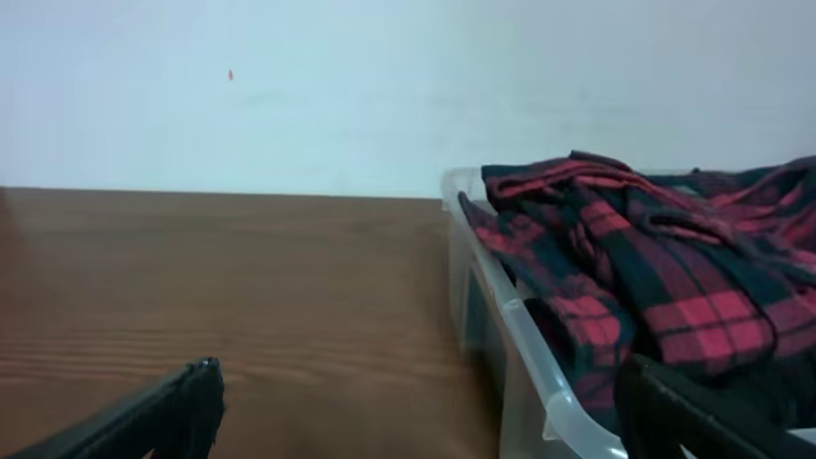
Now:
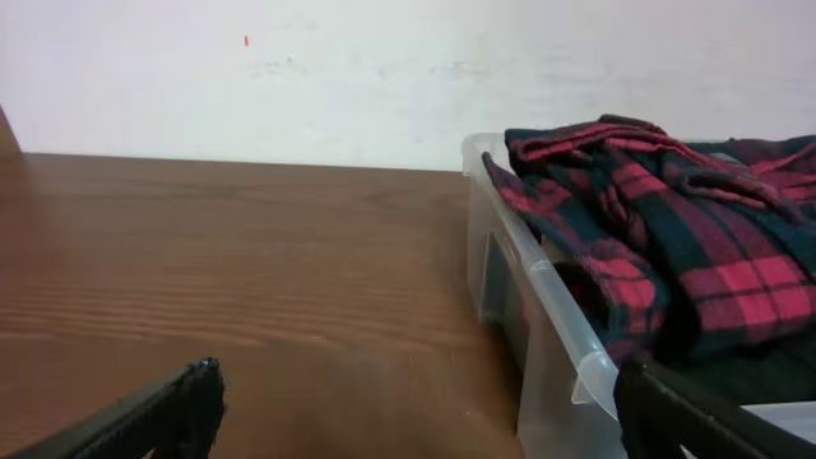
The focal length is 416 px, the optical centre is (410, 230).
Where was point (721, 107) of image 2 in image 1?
[689, 134]
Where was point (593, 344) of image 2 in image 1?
[560, 383]
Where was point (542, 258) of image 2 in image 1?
[514, 296]
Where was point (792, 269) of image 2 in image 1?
[744, 304]
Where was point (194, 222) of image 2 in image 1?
[179, 256]
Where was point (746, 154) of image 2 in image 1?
[707, 187]
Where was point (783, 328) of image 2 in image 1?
[739, 360]
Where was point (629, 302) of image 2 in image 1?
[594, 340]
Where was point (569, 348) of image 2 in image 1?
[538, 387]
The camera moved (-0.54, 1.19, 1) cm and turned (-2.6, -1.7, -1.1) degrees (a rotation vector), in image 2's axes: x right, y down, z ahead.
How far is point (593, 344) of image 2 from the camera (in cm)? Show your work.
In image 1: (560, 383)
Lens distortion: small
Corrected for the turn = (560, 383) rotated by (2.6, 1.7, 1.1) degrees = (569, 366)
Shift in x = 569 - 593 = -24 px
Pixels from centre = 569 - 410 = 159 px
Depth = (focal length * move right - pixels from centre * move ahead) / shift = (416 * (-0.54) - 159 * 1) / (-24) = (-224.64 - 159) / (-24) = -383.64 / (-24) = 16.0 cm
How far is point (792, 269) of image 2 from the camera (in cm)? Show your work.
In image 1: (744, 304)
Lens distortion: small
Corrected for the turn = (744, 304) rotated by (2.6, 1.7, 1.1) degrees = (761, 293)
Shift in x = 761 - 792 = -31 px
Pixels from centre = 761 - 410 = 351 px
Depth = (focal length * move right - pixels from centre * move ahead) / shift = (416 * (-0.54) - 351 * 1) / (-31) = (-224.64 - 351) / (-31) = -575.64 / (-31) = 18.6 cm
